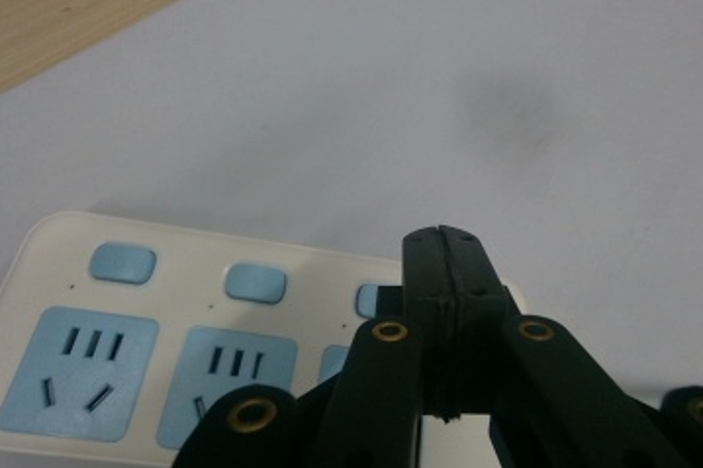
### Can you estimate how wide the blue button at (x=122, y=263) actually is? Tell me briefly.
Best guess: 1.1 cm.

### What's your best estimate of how long the blue button at (x=122, y=263) is? Tell me briefly.
Best guess, 1.9 cm.

### What's the z-distance of the blue button at (x=122, y=263) from the camera? Tell me briefly.
I'd say 13.3 cm.

